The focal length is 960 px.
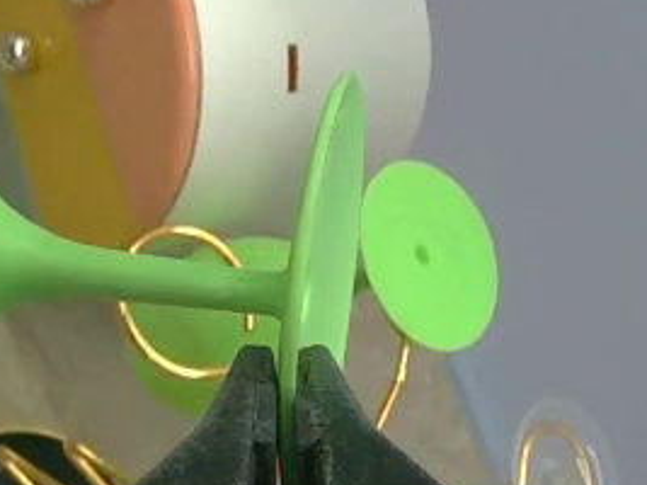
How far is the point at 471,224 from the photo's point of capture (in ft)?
1.279

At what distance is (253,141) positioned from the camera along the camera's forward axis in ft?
1.454

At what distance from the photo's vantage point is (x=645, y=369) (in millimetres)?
728

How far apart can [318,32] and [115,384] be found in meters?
0.278

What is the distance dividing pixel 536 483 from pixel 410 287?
0.097m

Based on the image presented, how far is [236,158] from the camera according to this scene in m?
0.441

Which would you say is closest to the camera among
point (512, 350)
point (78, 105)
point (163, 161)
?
point (163, 161)

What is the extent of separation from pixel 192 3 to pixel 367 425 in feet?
1.064

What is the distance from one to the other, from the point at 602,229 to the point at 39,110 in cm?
42.5

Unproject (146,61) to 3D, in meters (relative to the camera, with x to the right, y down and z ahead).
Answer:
(-0.078, -0.080, 0.418)

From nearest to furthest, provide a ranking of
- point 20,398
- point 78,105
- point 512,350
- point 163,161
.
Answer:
point 163,161, point 78,105, point 20,398, point 512,350

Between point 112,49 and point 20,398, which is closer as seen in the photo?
point 112,49

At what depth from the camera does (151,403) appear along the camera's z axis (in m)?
0.623

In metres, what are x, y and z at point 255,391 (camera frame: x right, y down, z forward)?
(-0.009, 0.019, 0.121)

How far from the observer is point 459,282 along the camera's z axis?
0.376 metres

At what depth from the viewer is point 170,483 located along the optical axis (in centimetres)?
9.1

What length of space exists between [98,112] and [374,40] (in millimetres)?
144

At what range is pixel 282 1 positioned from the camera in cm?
44.2

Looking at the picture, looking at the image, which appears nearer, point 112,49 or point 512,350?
point 112,49

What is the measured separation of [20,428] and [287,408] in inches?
19.00

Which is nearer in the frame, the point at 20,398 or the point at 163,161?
the point at 163,161

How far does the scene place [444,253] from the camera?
37.8 centimetres

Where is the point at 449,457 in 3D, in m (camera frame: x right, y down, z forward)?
(0.104, 0.178, 0.791)
